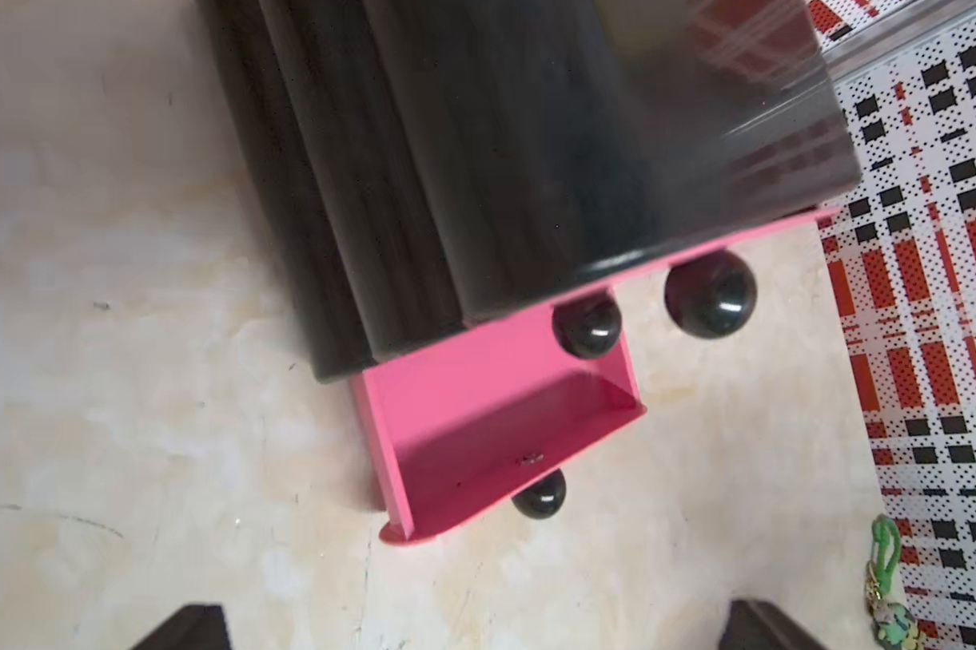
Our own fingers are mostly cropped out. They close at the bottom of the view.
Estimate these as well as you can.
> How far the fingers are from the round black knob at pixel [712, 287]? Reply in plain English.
About 13.4 centimeters from the round black knob at pixel [712, 287].
